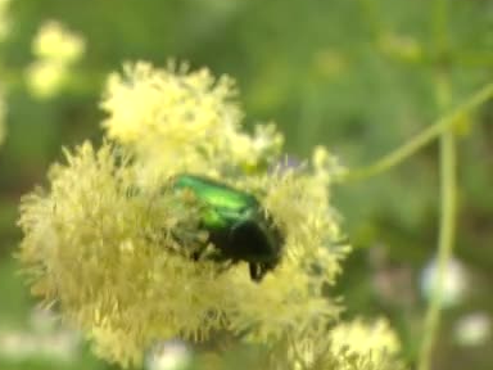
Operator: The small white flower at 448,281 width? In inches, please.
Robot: 0.5 in.
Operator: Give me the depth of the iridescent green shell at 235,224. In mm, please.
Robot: 224 mm.
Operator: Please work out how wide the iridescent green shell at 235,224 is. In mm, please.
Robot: 9 mm.
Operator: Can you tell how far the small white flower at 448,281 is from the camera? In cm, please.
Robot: 44.5 cm.
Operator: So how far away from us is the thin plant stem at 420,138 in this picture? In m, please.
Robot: 0.264 m.
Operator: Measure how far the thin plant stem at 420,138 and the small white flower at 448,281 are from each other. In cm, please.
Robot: 18.9 cm.
